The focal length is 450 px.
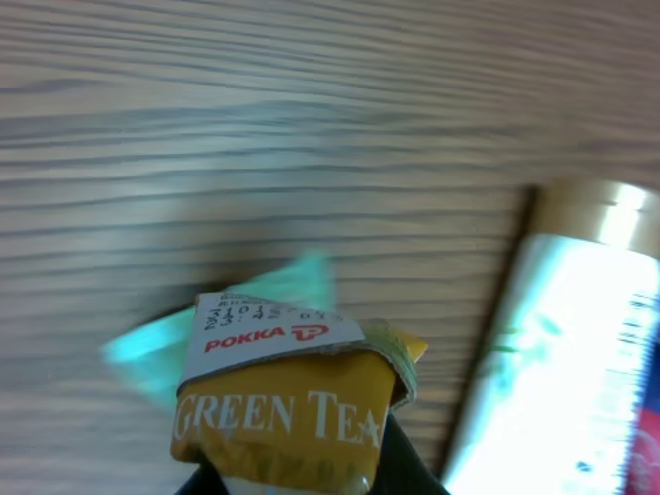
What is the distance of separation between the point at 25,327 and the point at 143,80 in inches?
4.28

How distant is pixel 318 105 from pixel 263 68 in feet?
0.090

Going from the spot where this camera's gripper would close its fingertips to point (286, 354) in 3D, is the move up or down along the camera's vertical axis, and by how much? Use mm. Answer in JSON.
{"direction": "up", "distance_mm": 17}

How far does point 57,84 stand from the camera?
16.7 cm

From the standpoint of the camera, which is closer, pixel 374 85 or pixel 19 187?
pixel 19 187

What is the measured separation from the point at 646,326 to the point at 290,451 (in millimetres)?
184

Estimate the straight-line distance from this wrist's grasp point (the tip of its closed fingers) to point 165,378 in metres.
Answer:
0.104

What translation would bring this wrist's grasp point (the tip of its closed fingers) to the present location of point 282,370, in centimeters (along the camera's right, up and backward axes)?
(-0.3, 1.5, 2.5)

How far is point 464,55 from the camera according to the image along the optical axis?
0.663 feet

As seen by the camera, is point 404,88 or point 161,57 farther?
point 404,88

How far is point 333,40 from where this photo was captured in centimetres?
18.9

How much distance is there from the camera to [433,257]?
0.205 meters

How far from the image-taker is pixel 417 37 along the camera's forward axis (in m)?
0.197

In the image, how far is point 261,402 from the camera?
2.60 inches

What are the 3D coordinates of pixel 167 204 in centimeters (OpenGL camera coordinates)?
(-6.6, 1.8, -17.8)

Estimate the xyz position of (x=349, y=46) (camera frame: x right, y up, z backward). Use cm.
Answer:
(0.8, 8.6, -19.1)

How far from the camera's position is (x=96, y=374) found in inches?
6.94

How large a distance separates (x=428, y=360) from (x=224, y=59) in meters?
0.159

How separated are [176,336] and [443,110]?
0.150m

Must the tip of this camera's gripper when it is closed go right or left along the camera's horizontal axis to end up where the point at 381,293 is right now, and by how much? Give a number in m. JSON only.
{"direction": "right", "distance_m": 0.027}

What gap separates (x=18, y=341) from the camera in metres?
0.169

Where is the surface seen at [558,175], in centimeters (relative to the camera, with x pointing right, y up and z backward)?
(10.9, 3.4, -21.6)

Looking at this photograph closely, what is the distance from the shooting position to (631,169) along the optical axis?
0.738 ft

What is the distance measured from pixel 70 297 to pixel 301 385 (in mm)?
144
